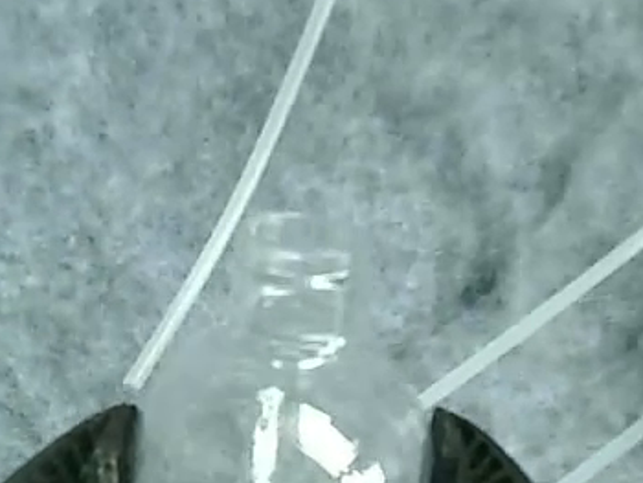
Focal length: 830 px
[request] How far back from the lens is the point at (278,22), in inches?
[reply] Its depth is about 6.0 inches.
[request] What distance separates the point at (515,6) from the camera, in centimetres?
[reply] It's roughly 15.8 centimetres from the lens.
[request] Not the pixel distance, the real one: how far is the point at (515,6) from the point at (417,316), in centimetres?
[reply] roughly 6.1 centimetres
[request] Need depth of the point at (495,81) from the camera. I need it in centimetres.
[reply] 16.0 centimetres or so.
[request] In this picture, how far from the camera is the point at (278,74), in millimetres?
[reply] I'd say 153 millimetres.
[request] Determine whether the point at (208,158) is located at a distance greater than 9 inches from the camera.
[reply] Nope.
